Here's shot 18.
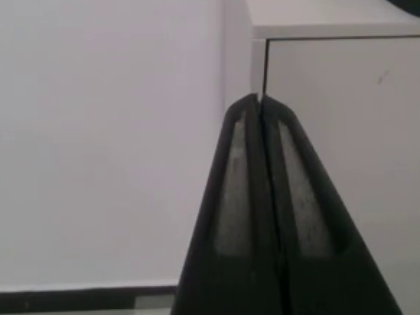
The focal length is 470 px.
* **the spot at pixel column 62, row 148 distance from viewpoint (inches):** 24.4
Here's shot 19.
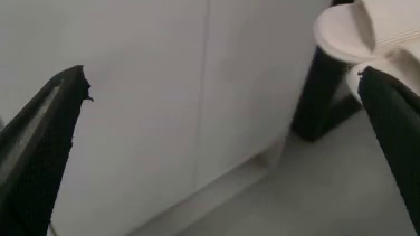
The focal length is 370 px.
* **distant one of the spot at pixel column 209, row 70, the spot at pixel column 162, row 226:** spot at pixel column 162, row 226
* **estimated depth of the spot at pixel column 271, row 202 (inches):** 31.7
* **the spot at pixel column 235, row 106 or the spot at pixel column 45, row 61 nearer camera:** spot at pixel column 45, row 61
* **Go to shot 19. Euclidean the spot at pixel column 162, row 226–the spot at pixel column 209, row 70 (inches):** 13.2
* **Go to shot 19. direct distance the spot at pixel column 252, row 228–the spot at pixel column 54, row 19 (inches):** 24.6
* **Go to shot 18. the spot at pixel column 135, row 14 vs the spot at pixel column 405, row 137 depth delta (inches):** 7.6
